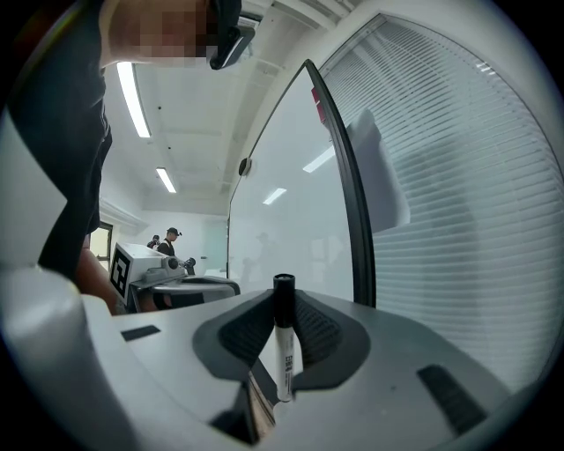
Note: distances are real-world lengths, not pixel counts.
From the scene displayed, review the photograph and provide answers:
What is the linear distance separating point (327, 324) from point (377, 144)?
0.614ft

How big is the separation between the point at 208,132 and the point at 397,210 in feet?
10.769

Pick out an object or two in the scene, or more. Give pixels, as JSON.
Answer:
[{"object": "whiteboard marker", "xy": [285, 352]}]

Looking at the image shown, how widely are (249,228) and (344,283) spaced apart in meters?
0.458

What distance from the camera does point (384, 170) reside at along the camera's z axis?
120 millimetres

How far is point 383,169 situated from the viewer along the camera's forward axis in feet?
0.398

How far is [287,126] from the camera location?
29.2 cm

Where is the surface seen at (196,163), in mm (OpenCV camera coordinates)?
(-2301, -1678, 3020)

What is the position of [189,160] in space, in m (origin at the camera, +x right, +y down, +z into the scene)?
(-2.432, -1.708, 2.869)

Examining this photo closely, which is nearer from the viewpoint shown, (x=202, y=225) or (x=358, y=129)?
(x=358, y=129)

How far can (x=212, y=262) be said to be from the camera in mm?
4114

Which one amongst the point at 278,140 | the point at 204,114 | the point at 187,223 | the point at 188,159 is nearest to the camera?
the point at 278,140

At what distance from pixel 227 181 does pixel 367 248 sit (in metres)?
4.517

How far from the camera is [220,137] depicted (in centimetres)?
239.0

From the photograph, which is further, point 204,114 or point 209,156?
point 209,156

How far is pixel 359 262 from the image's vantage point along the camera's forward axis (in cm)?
12.2

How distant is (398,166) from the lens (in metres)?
0.107

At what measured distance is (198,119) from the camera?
185.9 centimetres
